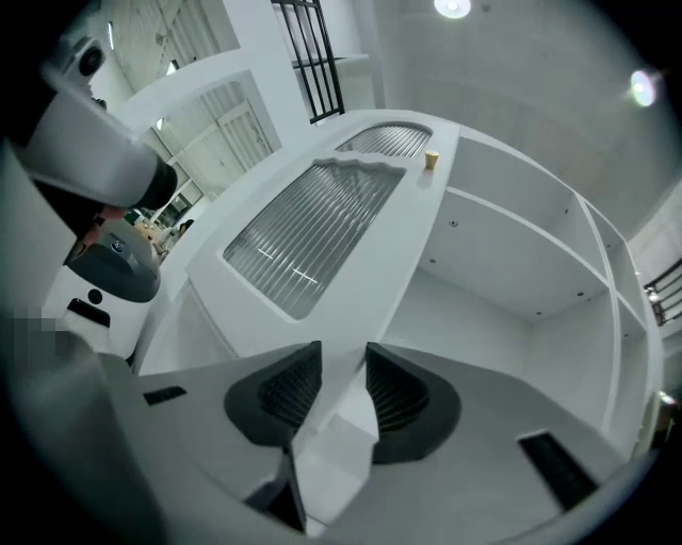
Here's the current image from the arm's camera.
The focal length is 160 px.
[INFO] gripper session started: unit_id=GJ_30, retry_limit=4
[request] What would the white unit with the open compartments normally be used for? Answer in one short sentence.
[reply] It is normally used for storing things.
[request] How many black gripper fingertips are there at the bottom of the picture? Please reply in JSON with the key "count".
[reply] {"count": 2}
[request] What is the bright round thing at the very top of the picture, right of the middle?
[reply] A ceiling light
[request] How much farther from the viewer is the spot at <307, 231> than the spot at <391, 308>?
[reply] ~7.0 cm
[request] The spot seen at <432, 161> is it farther from camera than the spot at <388, 283>?
[reply] yes
[request] I need the actual distance from the spot at <307, 231> to the cabinet door seen at <307, 228>, not the on-screen one.
[reply] ~0.5 cm
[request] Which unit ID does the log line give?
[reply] GJ_30
